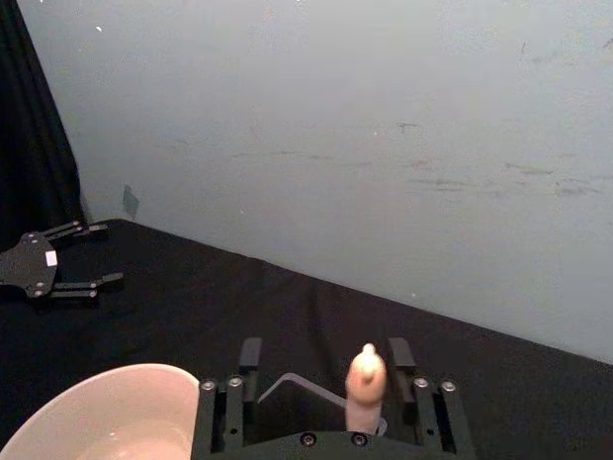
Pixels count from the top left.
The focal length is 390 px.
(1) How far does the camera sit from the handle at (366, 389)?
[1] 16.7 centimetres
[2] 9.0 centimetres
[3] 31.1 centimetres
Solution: 1
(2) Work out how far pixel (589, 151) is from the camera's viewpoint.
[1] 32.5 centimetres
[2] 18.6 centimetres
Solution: 1
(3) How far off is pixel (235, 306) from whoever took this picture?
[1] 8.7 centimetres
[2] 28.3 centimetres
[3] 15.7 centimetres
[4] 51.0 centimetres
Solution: 4
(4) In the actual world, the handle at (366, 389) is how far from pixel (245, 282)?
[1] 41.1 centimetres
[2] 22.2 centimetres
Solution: 1
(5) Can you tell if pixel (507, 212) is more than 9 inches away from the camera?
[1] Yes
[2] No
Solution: 1
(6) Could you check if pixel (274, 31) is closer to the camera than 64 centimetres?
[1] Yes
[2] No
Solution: 1
